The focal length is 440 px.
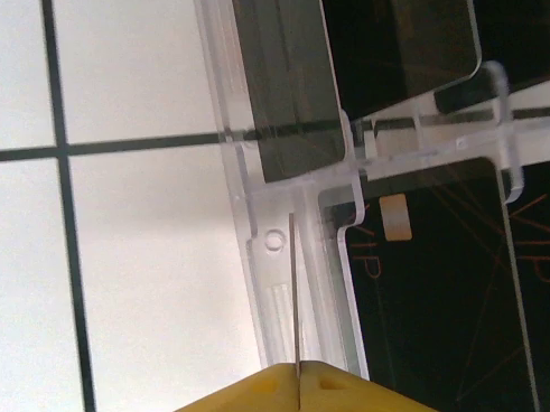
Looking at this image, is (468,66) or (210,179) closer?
(468,66)

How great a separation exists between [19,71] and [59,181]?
0.039 metres

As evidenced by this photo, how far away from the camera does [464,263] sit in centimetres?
9.1

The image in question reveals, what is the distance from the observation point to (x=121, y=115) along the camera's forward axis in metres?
0.150

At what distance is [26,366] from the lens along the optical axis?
0.483 feet

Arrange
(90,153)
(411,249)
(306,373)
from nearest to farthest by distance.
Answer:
(306,373)
(411,249)
(90,153)

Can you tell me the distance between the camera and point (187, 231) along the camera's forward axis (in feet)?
0.495

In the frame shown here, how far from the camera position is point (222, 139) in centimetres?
15.2

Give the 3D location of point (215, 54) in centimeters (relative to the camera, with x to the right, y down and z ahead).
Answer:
(-2.0, -5.0, 15.0)

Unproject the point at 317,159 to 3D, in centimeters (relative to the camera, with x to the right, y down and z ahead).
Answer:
(1.1, -1.2, 11.4)

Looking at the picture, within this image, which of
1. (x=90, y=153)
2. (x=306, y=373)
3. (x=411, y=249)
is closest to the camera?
(x=306, y=373)

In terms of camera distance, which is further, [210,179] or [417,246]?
[210,179]

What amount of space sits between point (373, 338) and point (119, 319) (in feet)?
0.279

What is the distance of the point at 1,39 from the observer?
0.149 m

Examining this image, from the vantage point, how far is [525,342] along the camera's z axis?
0.272 feet

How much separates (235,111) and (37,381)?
0.368ft

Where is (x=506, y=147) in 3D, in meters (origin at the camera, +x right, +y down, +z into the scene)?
(0.048, -0.012, 0.089)

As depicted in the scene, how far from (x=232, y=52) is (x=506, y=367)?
0.121m

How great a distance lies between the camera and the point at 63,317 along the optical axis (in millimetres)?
148

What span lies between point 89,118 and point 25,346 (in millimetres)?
79

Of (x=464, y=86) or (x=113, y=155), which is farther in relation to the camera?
(x=113, y=155)

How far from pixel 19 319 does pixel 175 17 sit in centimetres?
11.4

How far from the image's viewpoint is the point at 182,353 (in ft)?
0.492
